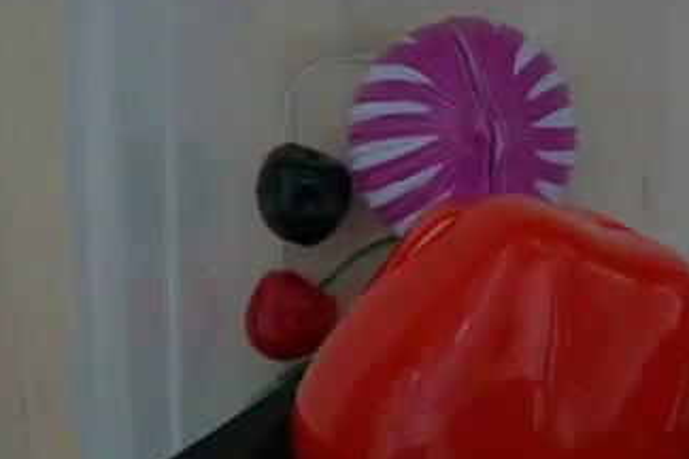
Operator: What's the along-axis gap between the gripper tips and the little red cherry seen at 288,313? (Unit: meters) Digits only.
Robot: 0.067
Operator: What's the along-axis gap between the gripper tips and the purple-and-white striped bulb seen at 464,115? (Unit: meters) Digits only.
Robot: 0.052
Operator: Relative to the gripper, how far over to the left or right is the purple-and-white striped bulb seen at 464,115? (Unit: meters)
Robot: left: 0.002
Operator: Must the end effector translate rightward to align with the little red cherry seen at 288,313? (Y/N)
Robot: N
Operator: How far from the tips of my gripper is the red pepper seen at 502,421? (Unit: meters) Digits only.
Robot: 0.035
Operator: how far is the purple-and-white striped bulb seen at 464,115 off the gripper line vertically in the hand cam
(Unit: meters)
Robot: up: 0.045
